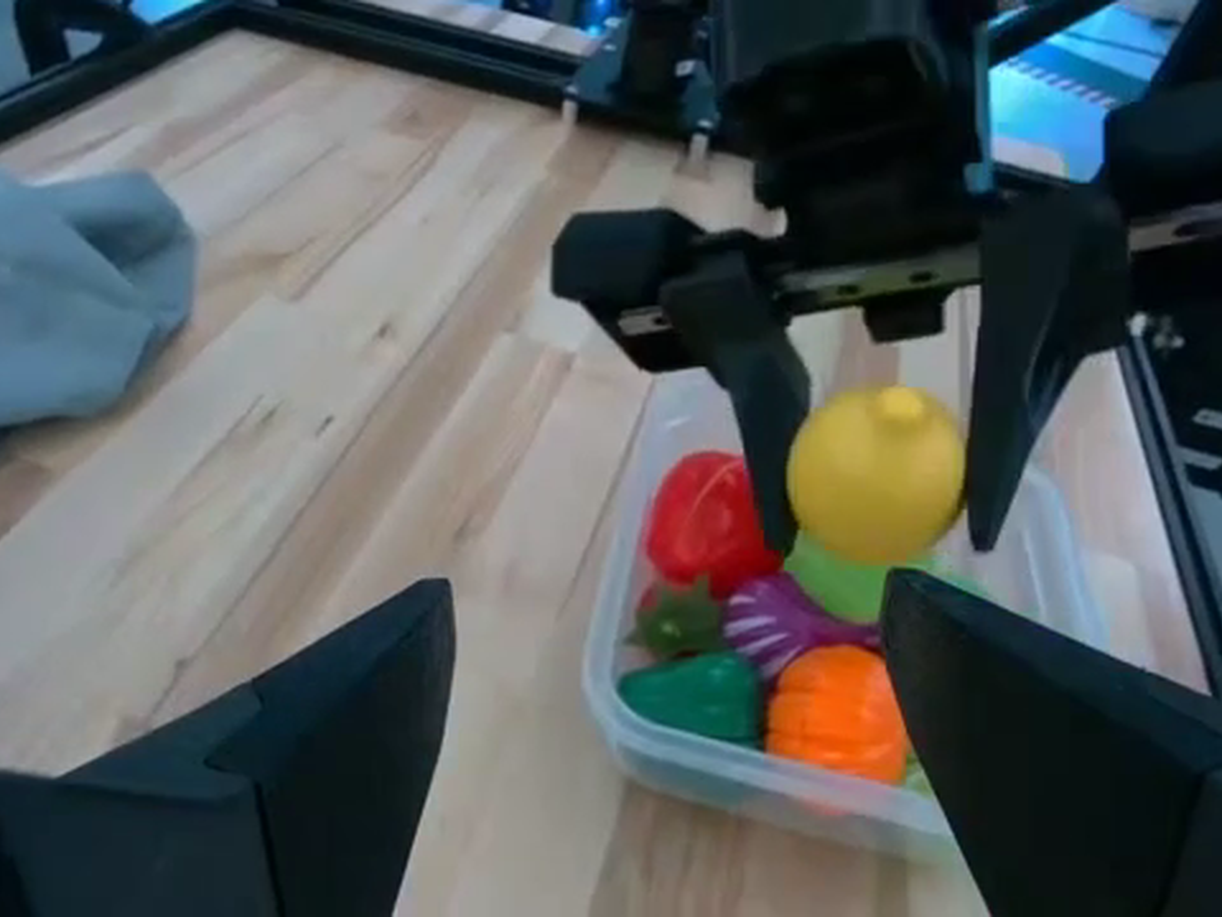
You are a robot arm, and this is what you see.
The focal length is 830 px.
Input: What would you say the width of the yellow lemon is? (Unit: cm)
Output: 4.2 cm
